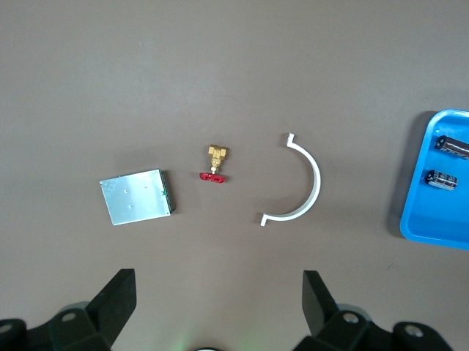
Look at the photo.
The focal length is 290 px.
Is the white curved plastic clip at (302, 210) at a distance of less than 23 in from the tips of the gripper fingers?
yes
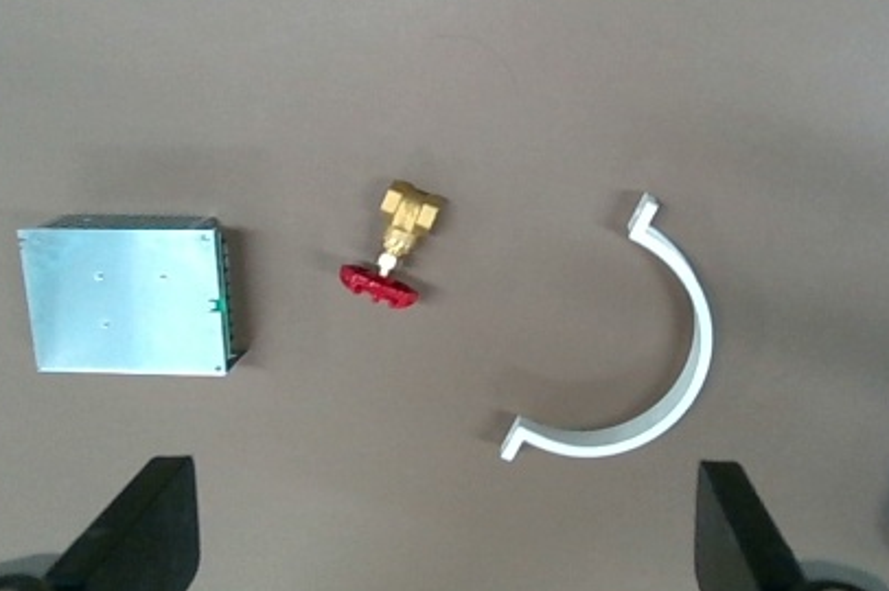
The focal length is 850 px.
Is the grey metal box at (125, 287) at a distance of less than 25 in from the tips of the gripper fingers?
yes
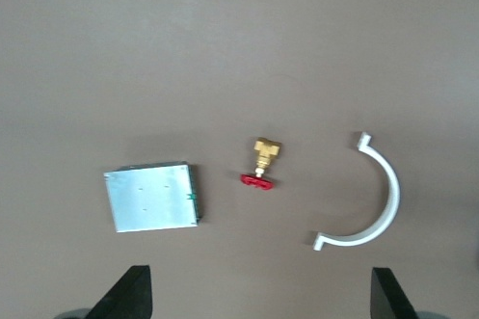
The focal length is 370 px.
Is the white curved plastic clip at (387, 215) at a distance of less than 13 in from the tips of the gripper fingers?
no
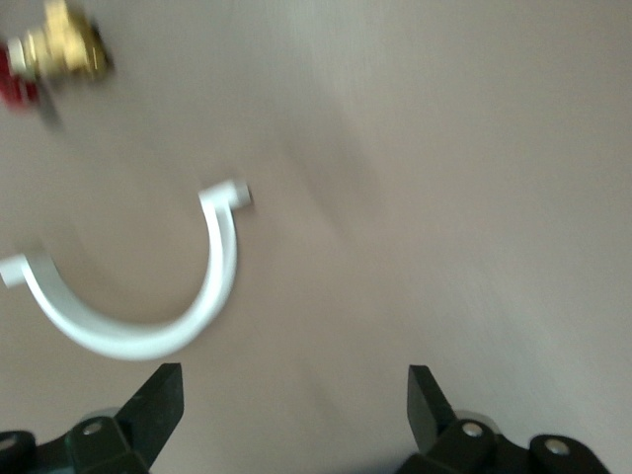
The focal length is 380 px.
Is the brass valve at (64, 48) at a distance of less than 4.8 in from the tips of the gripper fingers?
no
